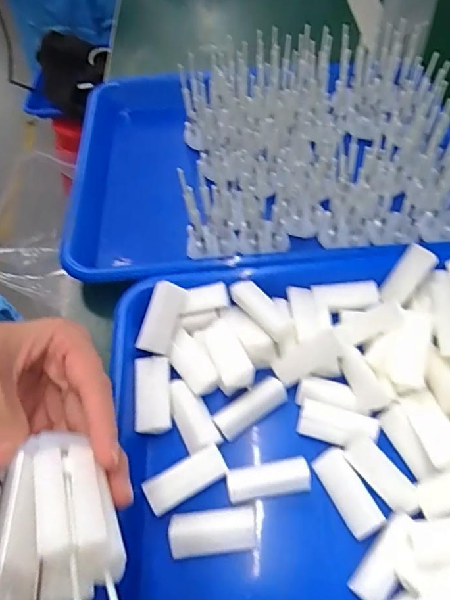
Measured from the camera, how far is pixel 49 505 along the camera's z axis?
0.599ft

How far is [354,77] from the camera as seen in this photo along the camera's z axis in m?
0.458

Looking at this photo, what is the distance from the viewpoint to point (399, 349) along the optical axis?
0.289 metres

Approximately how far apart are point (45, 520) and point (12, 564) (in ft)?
0.052

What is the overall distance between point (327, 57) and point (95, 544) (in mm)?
410

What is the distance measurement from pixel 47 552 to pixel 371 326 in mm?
215

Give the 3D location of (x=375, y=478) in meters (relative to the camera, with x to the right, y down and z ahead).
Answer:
(0.085, 0.101, 0.264)

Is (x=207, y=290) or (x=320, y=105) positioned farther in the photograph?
(x=320, y=105)

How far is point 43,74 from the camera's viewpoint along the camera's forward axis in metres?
0.971

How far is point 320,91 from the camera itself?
443mm

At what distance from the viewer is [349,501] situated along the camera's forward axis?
0.261 meters

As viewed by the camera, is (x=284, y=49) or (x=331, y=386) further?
(x=284, y=49)

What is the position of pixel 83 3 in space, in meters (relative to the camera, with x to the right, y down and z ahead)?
(-0.301, -0.636, 1.048)

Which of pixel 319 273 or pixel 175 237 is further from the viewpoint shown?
pixel 175 237

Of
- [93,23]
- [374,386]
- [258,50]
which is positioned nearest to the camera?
[374,386]

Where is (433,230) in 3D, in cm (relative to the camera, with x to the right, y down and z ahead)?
(16.4, -5.5, 36.0)

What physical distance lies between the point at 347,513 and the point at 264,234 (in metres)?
0.209

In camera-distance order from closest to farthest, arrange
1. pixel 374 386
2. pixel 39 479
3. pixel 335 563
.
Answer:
1. pixel 39 479
2. pixel 335 563
3. pixel 374 386

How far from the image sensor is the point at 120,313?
32.5cm

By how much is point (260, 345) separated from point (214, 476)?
0.264 feet

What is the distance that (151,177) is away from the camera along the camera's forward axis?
1.400 feet

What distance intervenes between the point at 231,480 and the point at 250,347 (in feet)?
0.254

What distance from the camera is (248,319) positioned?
0.315m
